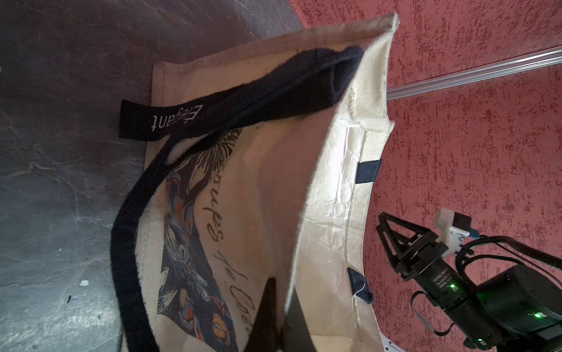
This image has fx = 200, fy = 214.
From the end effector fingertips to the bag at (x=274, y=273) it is 0.009 m.
